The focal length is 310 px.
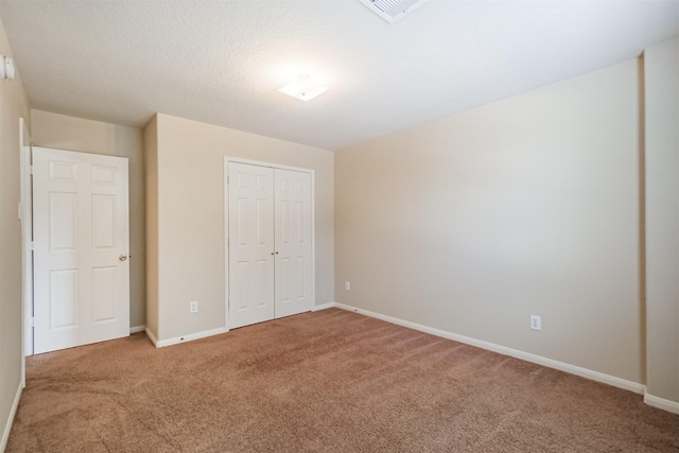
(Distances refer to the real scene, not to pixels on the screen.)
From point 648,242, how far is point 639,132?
2.64 feet

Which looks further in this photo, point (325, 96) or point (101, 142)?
point (101, 142)

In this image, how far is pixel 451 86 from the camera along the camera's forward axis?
270cm

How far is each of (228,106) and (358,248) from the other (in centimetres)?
245

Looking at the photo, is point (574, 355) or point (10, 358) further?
point (574, 355)

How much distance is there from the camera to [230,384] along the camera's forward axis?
244 centimetres

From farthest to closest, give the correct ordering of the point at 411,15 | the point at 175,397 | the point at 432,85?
the point at 432,85
the point at 175,397
the point at 411,15

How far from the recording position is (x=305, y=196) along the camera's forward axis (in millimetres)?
4555

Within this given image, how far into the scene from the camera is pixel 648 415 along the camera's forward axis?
201 centimetres

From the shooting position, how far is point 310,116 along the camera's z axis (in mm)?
3381

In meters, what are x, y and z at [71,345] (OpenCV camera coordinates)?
(-2.74, 1.22, 3.22)

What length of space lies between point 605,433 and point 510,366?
2.83 ft

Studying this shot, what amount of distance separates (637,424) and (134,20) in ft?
12.6

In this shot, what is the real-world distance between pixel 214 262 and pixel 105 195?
137 centimetres

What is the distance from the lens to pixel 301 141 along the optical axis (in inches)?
171

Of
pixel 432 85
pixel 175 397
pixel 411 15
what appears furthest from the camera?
pixel 432 85

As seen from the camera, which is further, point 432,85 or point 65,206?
point 65,206

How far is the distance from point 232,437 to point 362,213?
3097 millimetres

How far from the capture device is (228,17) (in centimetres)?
181

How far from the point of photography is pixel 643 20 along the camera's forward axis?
1.89 m

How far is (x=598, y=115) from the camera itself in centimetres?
245

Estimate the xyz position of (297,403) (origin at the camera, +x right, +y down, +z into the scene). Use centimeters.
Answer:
(-29, 122, 217)

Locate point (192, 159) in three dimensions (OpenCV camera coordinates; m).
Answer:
(-1.62, -0.74, 3.48)
